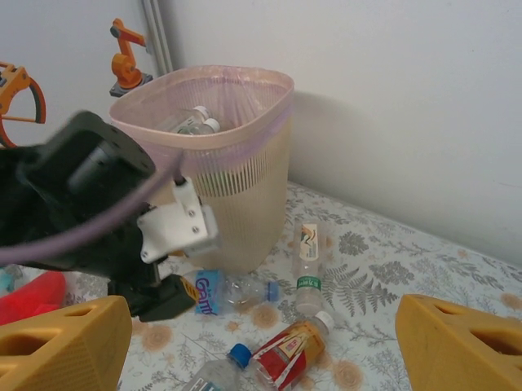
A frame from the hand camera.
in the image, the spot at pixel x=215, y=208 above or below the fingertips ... above
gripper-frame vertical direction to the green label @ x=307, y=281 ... down
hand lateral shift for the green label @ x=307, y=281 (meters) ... 0.07 right
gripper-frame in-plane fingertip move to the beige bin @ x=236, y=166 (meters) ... 0.03 left; 0.08 down
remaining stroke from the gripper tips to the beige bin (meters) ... 0.33
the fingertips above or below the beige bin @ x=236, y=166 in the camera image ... below
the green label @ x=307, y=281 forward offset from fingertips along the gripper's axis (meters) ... 0.33
